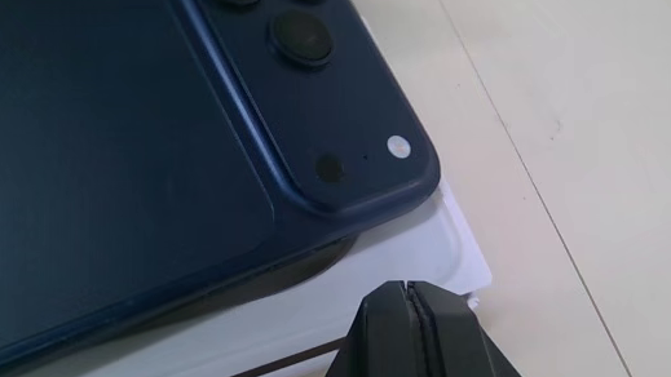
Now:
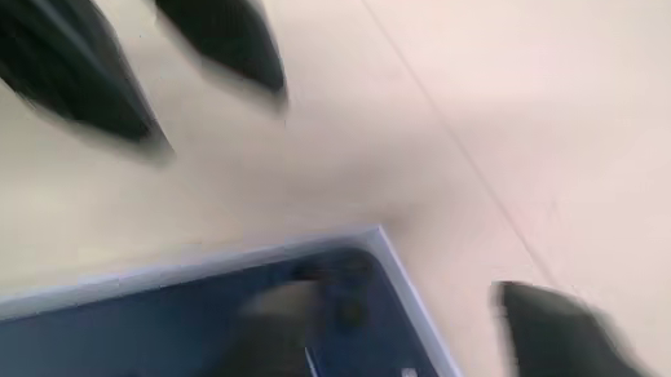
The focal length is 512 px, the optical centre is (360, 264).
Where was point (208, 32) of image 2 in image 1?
out of view
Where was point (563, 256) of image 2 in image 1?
[569, 185]
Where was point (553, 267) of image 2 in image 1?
[559, 198]
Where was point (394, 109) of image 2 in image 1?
out of view
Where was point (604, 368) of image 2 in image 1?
on the gripper
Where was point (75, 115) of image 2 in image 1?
out of view
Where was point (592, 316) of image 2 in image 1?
on the gripper
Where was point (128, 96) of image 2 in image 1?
out of view
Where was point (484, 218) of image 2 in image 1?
[480, 119]
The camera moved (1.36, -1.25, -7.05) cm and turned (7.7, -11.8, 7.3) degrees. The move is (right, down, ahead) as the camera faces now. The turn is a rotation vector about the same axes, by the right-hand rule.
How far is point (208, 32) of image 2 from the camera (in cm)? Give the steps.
Same point in image 1: out of view, so can't triangulate
Depth ≈ 16.3 cm
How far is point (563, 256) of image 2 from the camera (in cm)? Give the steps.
Same point in image 1: (569, 185)
Lens distortion: small
Corrected for the turn = (569, 185) rotated by (-7.7, 11.8, -7.3) degrees = (691, 214)
Parallax in x = 691 - 563 = 128 px
Pixels from centre = 691 - 360 = 331 px
Depth = (focal length × move right - pixels from centre × move ahead) / parallax = (512 × 1.36 - 331 × (-7.05)) / 128 = (696.32 - (-2333.55)) / 128 = 3029.87 / 128 = 23.7 cm
